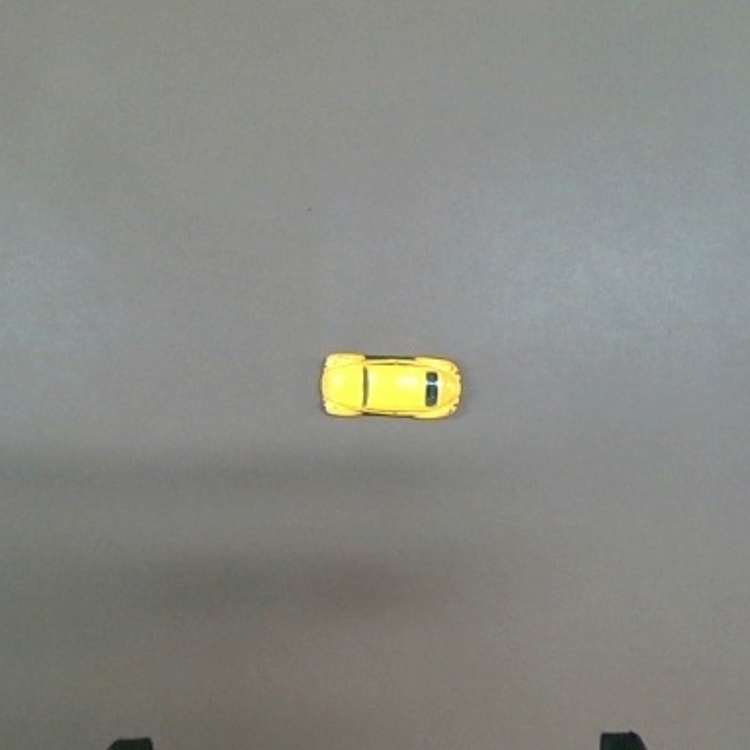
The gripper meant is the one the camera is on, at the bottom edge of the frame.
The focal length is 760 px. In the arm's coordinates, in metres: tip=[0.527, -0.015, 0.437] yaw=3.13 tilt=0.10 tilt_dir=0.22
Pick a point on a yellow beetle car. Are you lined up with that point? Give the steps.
Yellow beetle car: pixel (391, 383)
Spot straight below the gripper: (463, 470)
Offset right in the picture ≈ -0.051 m
Offset up in the picture ≈ 0.069 m
Picture right, in the arm's axes = (cos(yaw), sin(yaw)) = (cos(3.13), sin(3.13)) = (-1.000, 0.012)
Picture up, in the arm's axes = (-sin(yaw), cos(yaw)) = (-0.012, -1.000)
Move = offset right × picture right + offset up × picture up = -0.051 × (-1.000, 0.012) + 0.069 × (-0.012, -1.000) = (0.050, -0.070) m
Goal = tip + move = (0.527, -0.015) + (0.050, -0.070) = (0.577, -0.085) m
Length of the move = √(0.050² + (-0.070)²) = 0.086 m
Lined up (within 0.02 m)? 0.086 ≥ 0.02, so no
